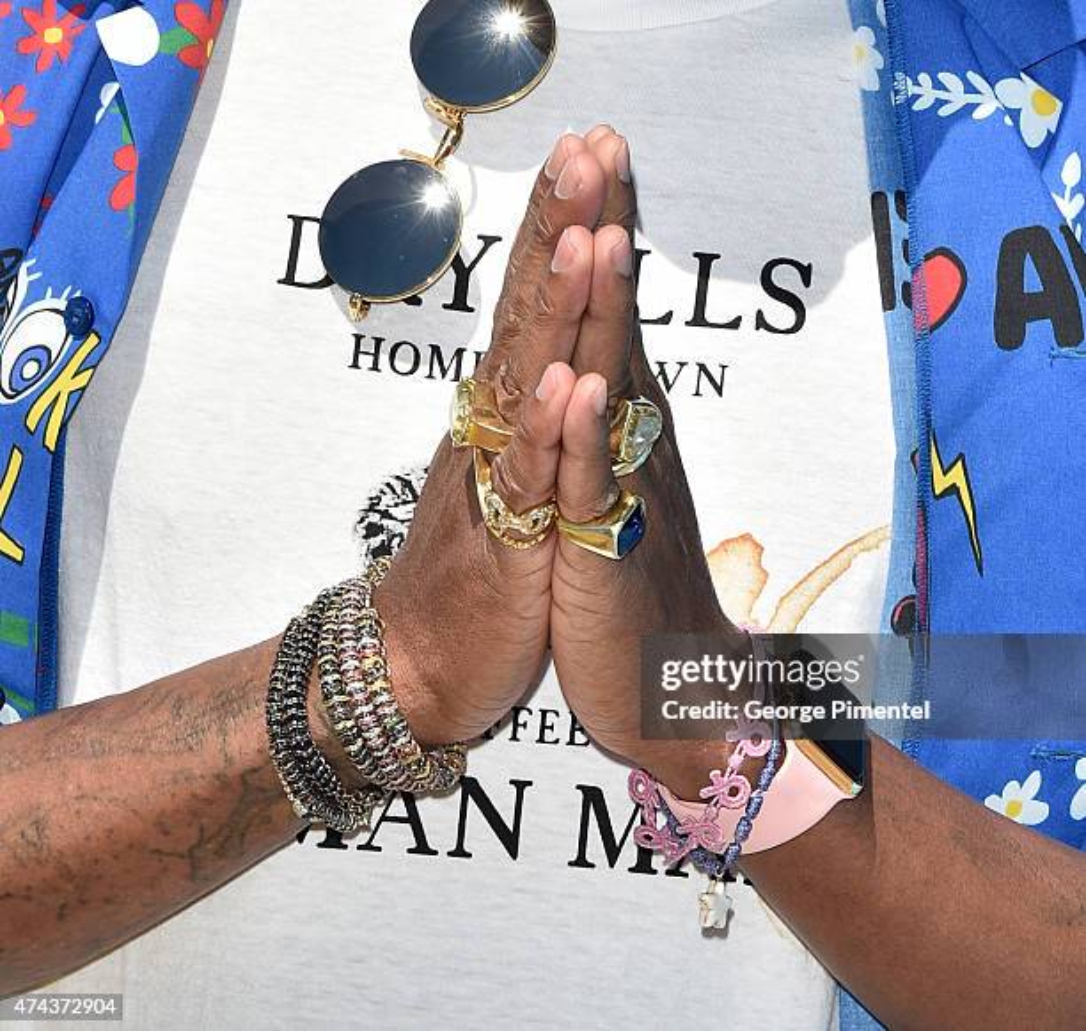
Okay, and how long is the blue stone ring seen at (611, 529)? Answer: 0.023 m.
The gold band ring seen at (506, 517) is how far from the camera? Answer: 0.650 m.
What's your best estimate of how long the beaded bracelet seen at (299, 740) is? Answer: 0.068 m.
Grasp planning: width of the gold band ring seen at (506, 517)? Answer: 0.020 m.
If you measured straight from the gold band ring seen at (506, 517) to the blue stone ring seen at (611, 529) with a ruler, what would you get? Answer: 0.032 m.
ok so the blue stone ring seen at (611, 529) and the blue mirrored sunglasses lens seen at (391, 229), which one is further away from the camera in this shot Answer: The blue mirrored sunglasses lens.
